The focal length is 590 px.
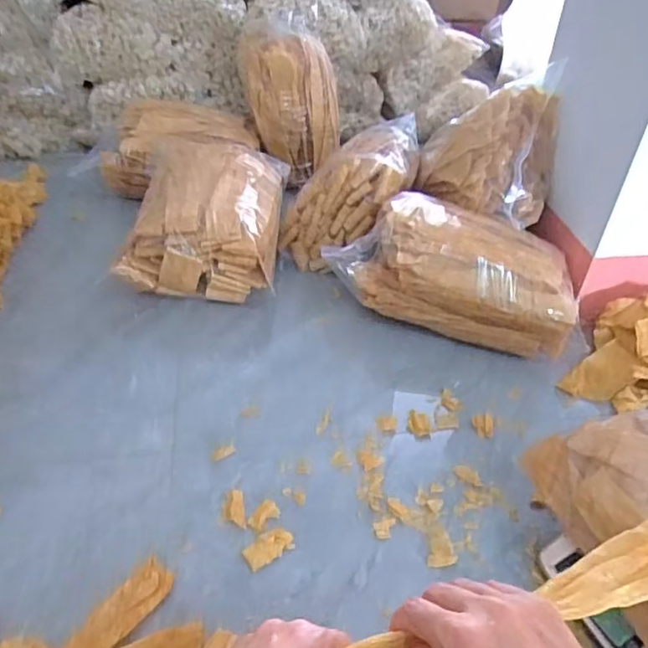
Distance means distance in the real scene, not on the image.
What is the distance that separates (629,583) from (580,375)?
87.7 cm

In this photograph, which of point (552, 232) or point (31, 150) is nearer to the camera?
point (552, 232)

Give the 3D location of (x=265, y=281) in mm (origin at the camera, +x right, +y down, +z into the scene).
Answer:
(-120, -87, 1222)

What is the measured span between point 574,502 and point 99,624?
2.076ft

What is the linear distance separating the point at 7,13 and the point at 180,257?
3.166 feet

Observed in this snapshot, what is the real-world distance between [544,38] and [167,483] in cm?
132.6

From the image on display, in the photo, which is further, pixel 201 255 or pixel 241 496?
pixel 201 255

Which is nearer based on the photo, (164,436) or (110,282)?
(164,436)

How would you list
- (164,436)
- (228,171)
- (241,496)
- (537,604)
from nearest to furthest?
(537,604), (241,496), (164,436), (228,171)

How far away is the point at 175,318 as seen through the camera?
125.0cm

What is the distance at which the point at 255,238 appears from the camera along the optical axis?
48.41 inches

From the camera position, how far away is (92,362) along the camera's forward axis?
3.790 feet

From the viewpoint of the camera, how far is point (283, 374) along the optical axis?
114.4 cm

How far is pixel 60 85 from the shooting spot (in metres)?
1.665

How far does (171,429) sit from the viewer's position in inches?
40.38

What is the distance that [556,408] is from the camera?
1146mm

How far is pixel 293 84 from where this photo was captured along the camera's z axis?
4.855ft

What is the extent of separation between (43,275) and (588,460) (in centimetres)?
118.5

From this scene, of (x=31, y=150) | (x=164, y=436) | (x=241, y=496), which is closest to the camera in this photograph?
(x=241, y=496)

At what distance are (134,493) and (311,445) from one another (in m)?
0.293

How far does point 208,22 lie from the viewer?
1.651m

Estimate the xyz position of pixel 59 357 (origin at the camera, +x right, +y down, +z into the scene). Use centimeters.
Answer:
(-52.3, 6.5, 117.3)

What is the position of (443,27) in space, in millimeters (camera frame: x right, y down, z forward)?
(361, -899, 1794)
